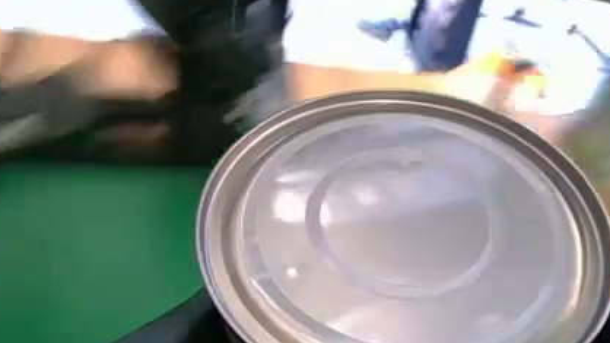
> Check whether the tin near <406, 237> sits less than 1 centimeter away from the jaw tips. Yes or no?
No
